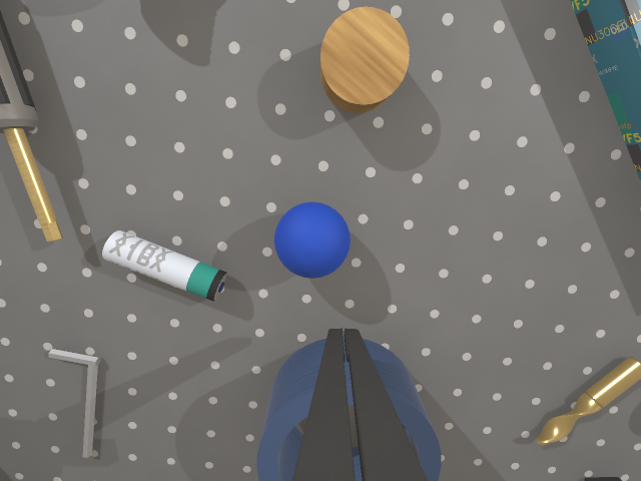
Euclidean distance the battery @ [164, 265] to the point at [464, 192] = 17.4 centimetres
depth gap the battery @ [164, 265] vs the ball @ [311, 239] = 2.6 centimetres
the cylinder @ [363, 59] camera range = 14.9 centimetres
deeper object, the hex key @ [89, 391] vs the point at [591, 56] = the hex key @ [89, 391]
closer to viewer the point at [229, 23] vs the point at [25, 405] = the point at [229, 23]
